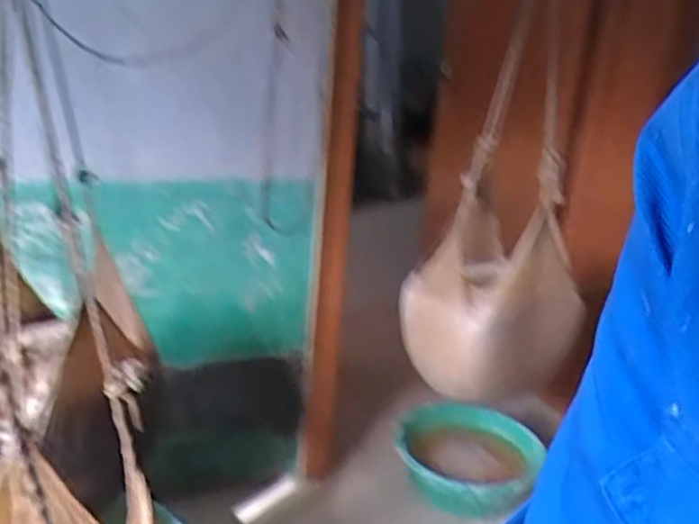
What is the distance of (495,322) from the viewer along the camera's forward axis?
163.6 centimetres

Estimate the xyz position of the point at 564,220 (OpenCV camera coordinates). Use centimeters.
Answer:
(65.4, -12.8, 219.6)

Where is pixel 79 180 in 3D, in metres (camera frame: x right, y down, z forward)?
(-0.463, -0.140, 1.236)

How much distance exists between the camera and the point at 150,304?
5.314ft

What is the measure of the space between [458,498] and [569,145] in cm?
114.1

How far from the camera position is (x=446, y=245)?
5.832 feet

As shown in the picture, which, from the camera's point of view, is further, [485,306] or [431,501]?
[431,501]

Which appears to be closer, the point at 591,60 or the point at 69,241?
the point at 69,241

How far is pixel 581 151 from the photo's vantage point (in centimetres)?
226.7

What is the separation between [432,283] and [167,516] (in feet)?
2.617

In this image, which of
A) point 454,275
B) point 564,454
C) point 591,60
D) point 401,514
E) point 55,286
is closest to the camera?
point 564,454

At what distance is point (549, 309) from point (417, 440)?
0.567 metres

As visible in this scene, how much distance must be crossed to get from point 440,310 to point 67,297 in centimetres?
84.3

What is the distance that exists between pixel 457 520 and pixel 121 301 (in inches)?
43.24

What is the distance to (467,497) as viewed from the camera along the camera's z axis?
1.778 m

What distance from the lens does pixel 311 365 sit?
1.973 metres

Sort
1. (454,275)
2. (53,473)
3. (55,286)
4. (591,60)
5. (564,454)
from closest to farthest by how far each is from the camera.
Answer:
(564,454), (53,473), (55,286), (454,275), (591,60)

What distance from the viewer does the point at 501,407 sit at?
204.1 centimetres

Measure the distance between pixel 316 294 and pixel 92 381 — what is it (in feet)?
2.929

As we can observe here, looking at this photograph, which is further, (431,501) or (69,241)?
(431,501)

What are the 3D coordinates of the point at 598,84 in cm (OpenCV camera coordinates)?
(78.4, -56.0, 226.9)

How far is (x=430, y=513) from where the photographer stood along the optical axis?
6.243 ft

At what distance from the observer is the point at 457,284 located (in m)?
1.725
